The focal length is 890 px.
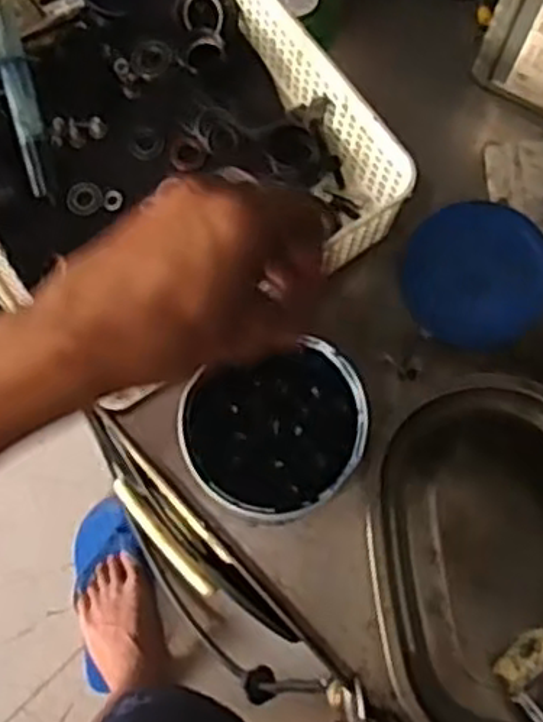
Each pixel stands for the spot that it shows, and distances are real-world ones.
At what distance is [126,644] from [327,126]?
3.050 feet

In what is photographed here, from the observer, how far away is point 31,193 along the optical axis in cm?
59.9

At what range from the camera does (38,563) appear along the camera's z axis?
1.383m

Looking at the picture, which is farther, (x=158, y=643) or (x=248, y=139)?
(x=158, y=643)

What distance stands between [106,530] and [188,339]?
105.6 cm

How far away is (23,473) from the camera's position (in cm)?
138.6

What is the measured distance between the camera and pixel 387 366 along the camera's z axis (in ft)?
1.941

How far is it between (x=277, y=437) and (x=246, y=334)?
7.43 inches

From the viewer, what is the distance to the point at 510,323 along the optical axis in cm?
59.8

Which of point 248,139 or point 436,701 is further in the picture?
point 248,139

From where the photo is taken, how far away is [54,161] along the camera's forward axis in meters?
0.607

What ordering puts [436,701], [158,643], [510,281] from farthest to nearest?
[158,643], [510,281], [436,701]

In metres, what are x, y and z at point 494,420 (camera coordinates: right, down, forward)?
(0.148, 0.038, 0.589)

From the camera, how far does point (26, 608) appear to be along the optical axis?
138.3cm

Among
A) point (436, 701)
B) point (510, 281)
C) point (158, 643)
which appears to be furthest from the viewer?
point (158, 643)

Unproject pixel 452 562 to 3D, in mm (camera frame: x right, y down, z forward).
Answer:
(113, 122, 566)

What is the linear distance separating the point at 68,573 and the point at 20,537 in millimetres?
90

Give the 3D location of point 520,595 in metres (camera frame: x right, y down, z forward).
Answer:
(0.157, 0.145, 0.573)

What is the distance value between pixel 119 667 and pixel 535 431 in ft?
2.904

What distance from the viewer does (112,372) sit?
359 millimetres

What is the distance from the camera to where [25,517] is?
1.388 meters

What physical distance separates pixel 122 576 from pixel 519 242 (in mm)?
930
